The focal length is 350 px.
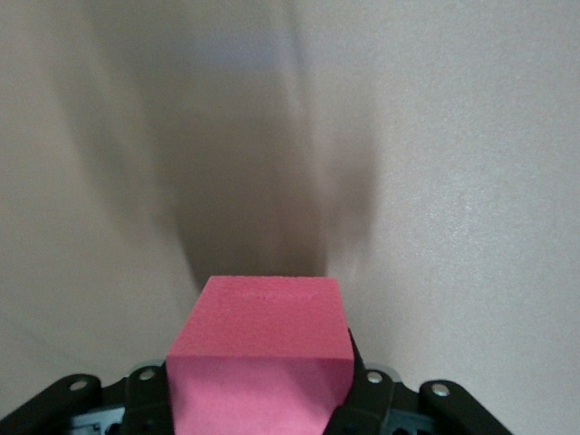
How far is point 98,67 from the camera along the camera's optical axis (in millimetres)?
161

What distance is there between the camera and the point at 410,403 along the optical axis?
0.108 metres

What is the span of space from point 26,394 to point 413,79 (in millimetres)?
338

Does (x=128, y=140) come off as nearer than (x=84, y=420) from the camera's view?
No

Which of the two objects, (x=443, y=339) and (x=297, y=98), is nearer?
(x=297, y=98)

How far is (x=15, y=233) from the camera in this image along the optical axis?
207 mm

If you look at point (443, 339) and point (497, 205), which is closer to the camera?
point (497, 205)

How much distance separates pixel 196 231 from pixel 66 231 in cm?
8.0

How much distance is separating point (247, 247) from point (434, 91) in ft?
0.372

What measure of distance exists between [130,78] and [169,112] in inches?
0.90

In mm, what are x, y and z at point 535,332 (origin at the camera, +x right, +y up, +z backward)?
(121, -55, -174)

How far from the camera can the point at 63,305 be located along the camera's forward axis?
22.3 centimetres

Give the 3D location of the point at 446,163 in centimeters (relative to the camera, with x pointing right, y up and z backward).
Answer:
(6.7, 2.5, -15.2)

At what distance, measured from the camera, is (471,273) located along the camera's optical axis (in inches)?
6.62

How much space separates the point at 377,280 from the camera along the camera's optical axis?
178 mm

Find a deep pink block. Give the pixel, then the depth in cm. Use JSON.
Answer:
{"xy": [260, 358], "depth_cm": 10.1}

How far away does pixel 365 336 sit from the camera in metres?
0.191

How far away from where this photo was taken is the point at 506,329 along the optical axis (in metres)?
0.176
